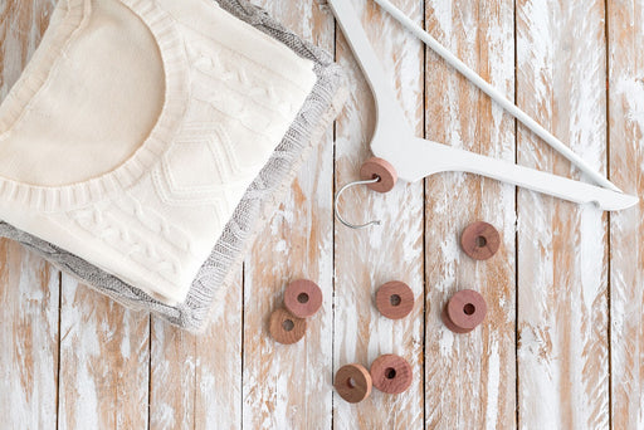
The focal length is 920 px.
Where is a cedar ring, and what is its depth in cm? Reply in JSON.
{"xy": [391, 374], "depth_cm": 77.4}
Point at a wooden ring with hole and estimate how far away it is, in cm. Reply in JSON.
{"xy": [464, 311], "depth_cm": 77.6}
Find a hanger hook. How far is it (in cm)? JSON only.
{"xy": [337, 200], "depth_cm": 78.3}
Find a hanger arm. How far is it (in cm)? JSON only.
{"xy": [499, 170], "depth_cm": 76.8}
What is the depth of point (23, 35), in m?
0.785
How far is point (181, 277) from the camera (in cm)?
67.6
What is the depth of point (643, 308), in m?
0.788
